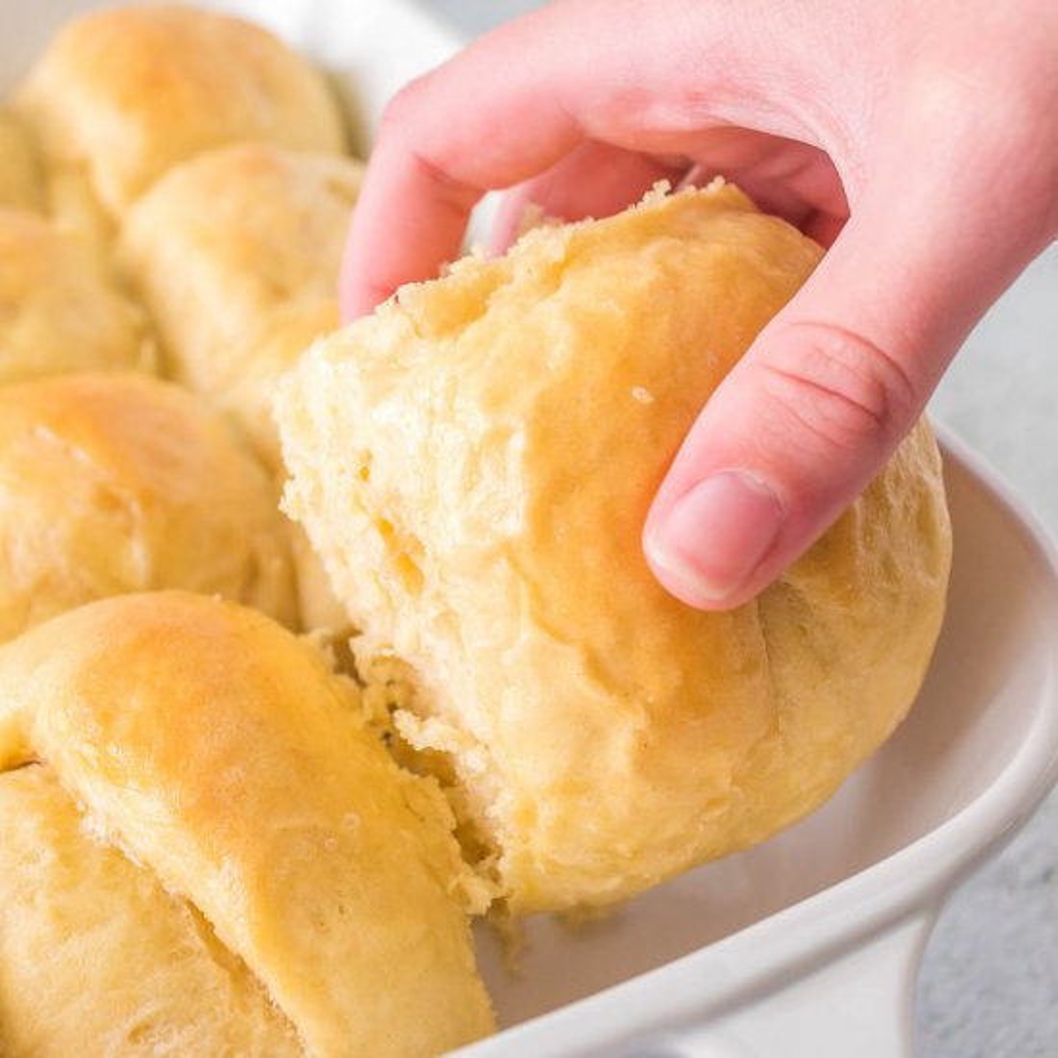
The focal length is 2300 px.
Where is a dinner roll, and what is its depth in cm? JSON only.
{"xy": [556, 578], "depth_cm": 26.1}
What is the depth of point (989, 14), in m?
0.26
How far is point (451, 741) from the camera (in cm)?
28.3
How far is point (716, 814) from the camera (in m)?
0.28
